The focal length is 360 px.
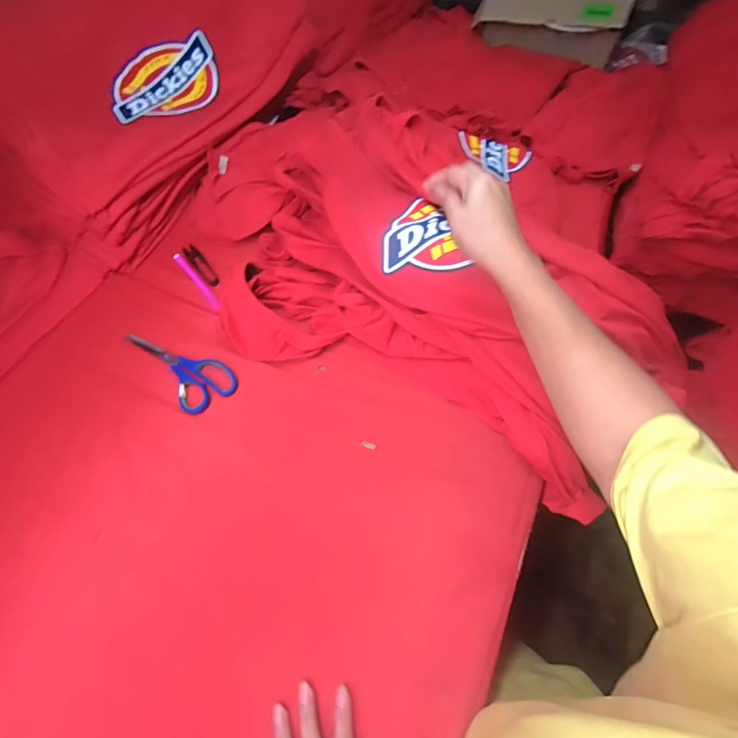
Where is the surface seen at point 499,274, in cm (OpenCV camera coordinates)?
(12.4, -9.0, 34.8)

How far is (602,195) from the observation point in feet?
2.08

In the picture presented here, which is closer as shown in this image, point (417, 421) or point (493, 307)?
point (493, 307)

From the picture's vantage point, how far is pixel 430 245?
0.44 meters

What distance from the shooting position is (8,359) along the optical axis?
51.1 cm

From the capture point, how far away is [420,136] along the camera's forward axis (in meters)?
0.53

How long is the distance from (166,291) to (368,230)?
1.062 ft

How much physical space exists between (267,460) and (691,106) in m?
0.93

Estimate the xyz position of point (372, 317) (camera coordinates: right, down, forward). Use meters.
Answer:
(0.004, -0.068, 0.482)

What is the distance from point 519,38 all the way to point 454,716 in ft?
3.67

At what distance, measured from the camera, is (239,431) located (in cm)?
47.1

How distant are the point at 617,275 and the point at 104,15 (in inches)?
34.60

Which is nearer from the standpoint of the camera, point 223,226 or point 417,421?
point 417,421

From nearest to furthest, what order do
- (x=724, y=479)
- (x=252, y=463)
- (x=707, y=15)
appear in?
(x=724, y=479) < (x=252, y=463) < (x=707, y=15)

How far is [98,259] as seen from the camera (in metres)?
0.55

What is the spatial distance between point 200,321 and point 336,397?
232 millimetres

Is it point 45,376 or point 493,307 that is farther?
point 45,376

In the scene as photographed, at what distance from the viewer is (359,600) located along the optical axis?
1.371 ft

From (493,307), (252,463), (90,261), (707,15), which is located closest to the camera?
(493,307)

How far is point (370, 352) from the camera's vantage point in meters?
0.50

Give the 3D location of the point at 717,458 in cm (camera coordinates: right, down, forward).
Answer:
(25.6, 6.6, 26.7)

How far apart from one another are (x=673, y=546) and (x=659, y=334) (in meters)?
0.31

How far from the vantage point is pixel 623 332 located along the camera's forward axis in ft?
1.38
